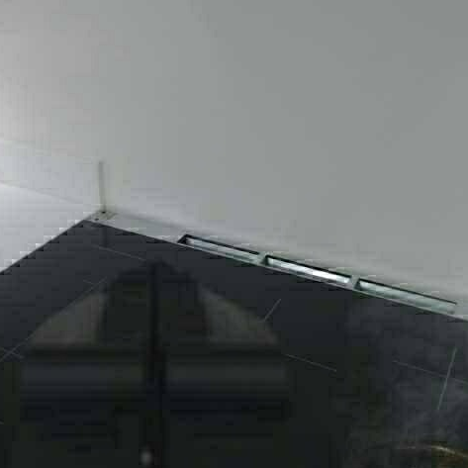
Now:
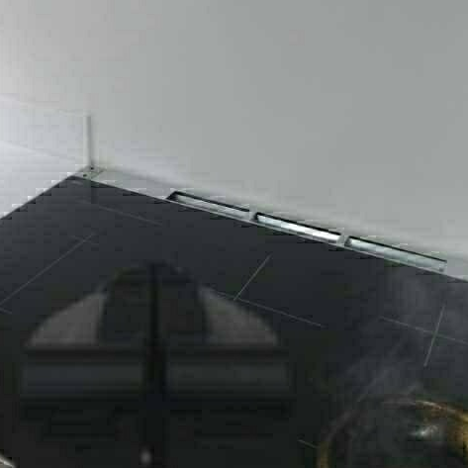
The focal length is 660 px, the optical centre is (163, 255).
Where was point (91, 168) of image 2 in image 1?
[103, 212]
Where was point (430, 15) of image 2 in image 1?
[431, 64]
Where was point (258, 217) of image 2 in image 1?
[266, 259]
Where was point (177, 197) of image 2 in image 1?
[187, 240]
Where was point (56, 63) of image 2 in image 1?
[68, 113]
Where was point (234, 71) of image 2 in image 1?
[241, 119]
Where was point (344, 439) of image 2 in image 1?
out of view
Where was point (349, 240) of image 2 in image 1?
[358, 283]
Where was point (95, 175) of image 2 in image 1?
[106, 219]
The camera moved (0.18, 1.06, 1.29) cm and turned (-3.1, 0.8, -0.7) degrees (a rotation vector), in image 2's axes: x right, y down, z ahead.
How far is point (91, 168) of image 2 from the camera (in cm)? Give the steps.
Match in image 1: (103, 212)
Lens distortion: small
Without the rotation = (103, 212) rotated by (3.1, -0.8, 0.7) degrees = (94, 175)
Shift in y = 175 - 168 = 7 px, too small to triangulate
Estimated depth ≈ 103.7 cm
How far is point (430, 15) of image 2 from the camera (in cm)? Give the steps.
Match in image 1: (431, 64)
Lens distortion: small
Without the rotation = (431, 64) rotated by (3.1, -0.8, 0.7) degrees = (427, 29)
Shift in y = 29 - 15 = 14 px
Pixels from centre = 29 - 255 = -226 px
Depth = (focal length * move down - pixels from centre * move ahead) / shift = (660 * 1.06 - (-226) * 1.29) / 14 = (699.6 - (-291.54)) / 14 = 991.14 / 14 = 70.8 cm
